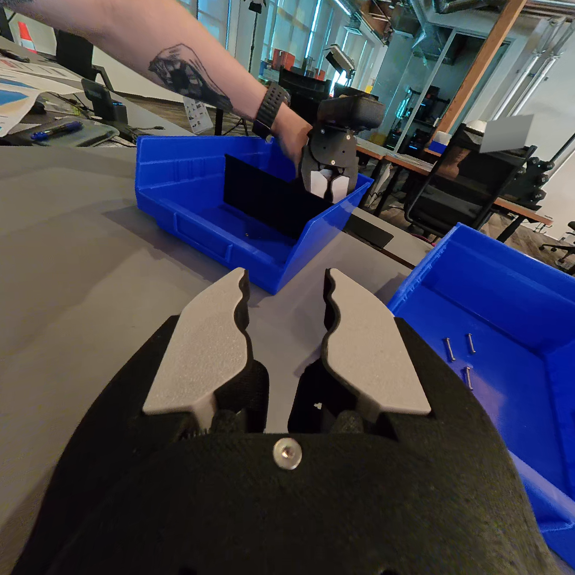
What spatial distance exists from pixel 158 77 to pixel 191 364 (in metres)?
0.452

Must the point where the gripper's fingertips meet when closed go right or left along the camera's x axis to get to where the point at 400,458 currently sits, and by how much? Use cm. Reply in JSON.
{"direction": "right", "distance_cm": 2.3}

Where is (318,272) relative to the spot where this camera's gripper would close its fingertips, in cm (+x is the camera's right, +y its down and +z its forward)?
(4.4, -1.3, 19.7)

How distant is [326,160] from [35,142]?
52.8 centimetres

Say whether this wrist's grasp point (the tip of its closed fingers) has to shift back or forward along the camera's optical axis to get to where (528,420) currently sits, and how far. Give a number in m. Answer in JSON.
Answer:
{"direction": "forward", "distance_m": 0.097}

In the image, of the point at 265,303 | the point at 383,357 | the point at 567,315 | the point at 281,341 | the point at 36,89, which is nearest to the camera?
the point at 383,357

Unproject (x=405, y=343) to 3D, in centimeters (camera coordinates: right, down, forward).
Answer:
(4.0, 1.9, 8.2)

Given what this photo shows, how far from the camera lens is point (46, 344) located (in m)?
0.175

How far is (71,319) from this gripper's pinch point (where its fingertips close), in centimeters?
18.3

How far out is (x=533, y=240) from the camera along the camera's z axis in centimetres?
424.0

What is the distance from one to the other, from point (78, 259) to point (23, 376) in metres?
0.126

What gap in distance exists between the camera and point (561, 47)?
12.344 ft

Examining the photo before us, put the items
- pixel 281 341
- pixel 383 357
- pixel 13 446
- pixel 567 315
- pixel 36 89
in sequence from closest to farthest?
1. pixel 383 357
2. pixel 13 446
3. pixel 281 341
4. pixel 567 315
5. pixel 36 89

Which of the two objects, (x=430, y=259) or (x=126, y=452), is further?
(x=430, y=259)

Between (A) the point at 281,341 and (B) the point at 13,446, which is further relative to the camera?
(A) the point at 281,341

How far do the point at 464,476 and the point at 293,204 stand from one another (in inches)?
13.76

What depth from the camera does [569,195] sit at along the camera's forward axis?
4.565 meters

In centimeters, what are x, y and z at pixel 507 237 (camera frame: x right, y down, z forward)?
(181.4, -41.4, 199.2)

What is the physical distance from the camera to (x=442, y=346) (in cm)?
29.2

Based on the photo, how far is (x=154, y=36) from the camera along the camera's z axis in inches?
12.07

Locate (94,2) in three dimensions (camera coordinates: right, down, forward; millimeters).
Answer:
(-213, -315, 267)

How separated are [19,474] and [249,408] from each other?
0.123 metres

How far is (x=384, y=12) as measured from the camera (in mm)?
4983

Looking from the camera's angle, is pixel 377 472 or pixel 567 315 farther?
pixel 567 315

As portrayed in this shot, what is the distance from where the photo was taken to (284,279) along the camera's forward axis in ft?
0.855

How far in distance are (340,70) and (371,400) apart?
3.398 m

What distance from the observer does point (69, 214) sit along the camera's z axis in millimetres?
289
